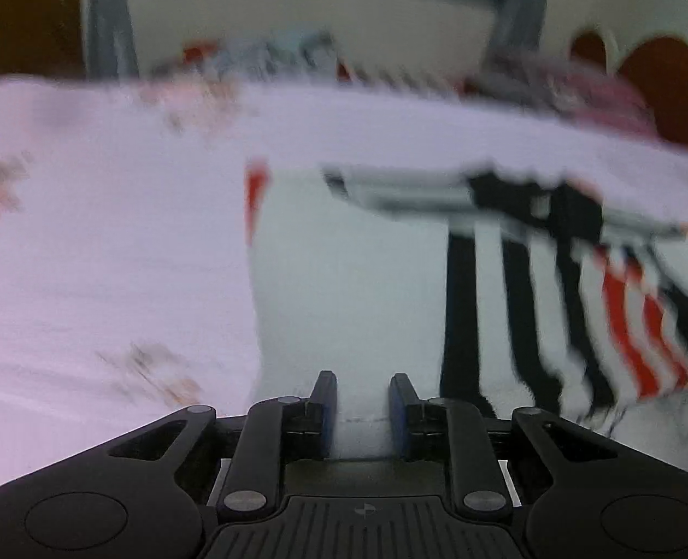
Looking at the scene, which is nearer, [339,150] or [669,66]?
[339,150]

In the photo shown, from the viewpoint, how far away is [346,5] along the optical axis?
1.507 meters

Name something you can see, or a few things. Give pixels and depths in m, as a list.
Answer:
- striped sweater [365, 279]: 0.239 m
- floral bedspread [65, 289]: 0.199 m

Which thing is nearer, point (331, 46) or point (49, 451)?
point (49, 451)

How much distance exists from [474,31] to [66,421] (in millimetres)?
2076

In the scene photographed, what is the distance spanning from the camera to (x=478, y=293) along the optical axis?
0.241 metres

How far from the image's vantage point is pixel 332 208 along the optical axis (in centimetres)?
28.8

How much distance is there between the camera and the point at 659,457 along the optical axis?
162 mm

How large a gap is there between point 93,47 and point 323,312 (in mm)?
1788

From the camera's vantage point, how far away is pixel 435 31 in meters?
1.615

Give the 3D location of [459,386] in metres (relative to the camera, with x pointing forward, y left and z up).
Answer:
(0.190, -0.056, -0.052)

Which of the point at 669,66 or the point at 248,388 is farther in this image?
the point at 669,66

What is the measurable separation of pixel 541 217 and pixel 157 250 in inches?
11.91

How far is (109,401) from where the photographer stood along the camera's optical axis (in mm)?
157

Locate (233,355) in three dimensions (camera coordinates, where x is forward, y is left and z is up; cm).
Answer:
(18.7, 5.2, -3.5)

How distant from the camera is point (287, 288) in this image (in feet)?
0.737

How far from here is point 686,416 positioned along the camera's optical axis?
0.597 ft

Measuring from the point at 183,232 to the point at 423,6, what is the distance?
183.1 centimetres
